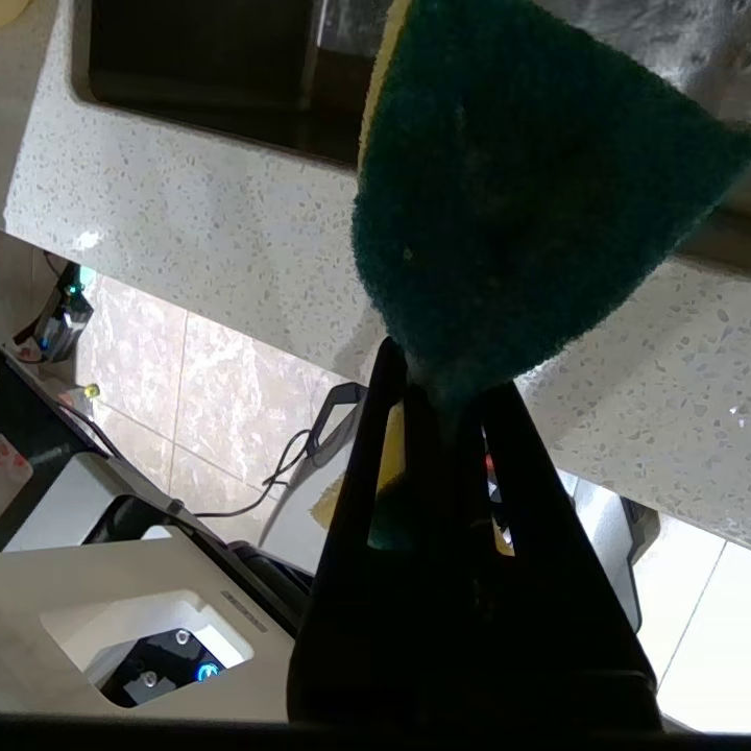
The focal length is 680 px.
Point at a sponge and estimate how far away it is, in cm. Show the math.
Pixel: (549, 168)
Edges: (402, 346), (597, 41)
Span in pixels = sqrt((597 - 402)^2 + (346 - 41)^2) = 362 px
Real span: about 4.9 cm
Distance from the camera = focal length * real span / span in pixels = 680 * 4.9 / 362 = 9.2 cm
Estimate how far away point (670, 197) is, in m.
0.092
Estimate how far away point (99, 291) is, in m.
1.740
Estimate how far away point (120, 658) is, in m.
0.483
